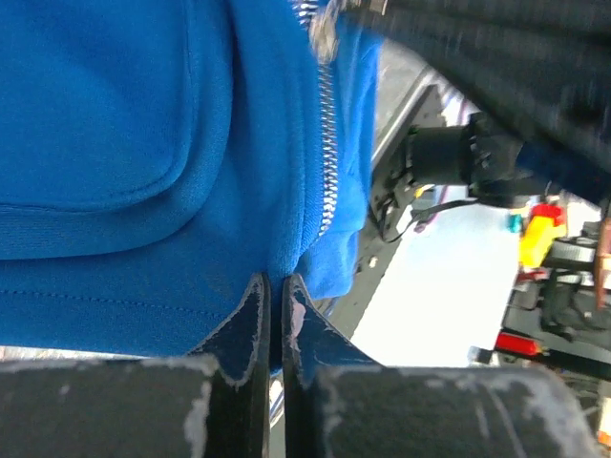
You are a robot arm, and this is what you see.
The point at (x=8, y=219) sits 5.4 inches from the camera.
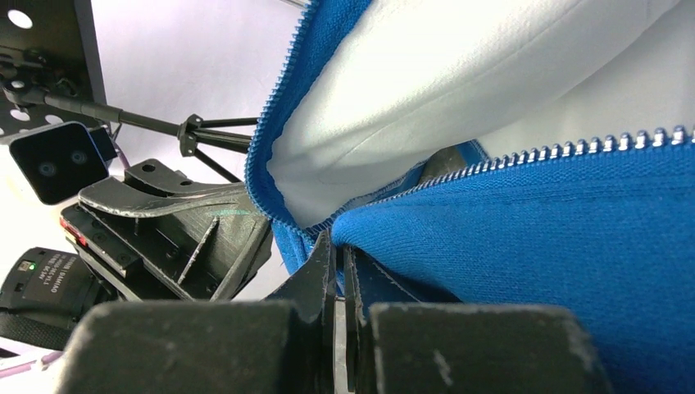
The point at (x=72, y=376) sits 1.2 inches from the camera.
